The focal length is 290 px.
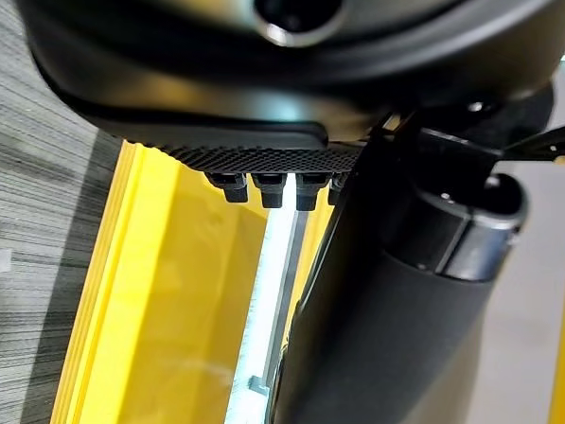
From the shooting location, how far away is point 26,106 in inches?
21.35

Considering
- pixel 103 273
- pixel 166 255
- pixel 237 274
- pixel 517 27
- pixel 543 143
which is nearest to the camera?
pixel 517 27

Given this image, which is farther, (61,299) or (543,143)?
(61,299)

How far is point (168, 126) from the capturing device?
0.065m

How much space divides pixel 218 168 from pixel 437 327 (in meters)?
0.083

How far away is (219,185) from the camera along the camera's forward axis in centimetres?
17.2

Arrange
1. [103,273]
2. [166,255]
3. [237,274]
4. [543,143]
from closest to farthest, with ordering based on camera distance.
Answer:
1. [543,143]
2. [103,273]
3. [166,255]
4. [237,274]

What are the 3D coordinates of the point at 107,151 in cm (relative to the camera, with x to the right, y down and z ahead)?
(-38.7, -13.2, 66.0)

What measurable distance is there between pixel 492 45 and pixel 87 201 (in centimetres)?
73.4

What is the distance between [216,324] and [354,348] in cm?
69.8

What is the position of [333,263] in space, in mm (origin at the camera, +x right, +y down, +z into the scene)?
(12, 13, 69)

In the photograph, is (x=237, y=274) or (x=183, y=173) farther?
(x=237, y=274)

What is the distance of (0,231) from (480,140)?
27.43 inches

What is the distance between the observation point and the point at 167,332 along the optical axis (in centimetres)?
58.0

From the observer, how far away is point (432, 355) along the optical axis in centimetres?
6.4

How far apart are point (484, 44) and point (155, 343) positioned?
0.653 meters

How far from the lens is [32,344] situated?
21.45 inches

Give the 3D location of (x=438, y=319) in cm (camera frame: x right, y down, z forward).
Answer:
(3.4, 2.4, 6.0)

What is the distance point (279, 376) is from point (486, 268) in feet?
0.235

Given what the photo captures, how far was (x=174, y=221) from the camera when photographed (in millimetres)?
584

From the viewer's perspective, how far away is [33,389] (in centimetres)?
54.4

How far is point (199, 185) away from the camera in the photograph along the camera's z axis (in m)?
0.630

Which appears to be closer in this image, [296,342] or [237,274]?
[296,342]
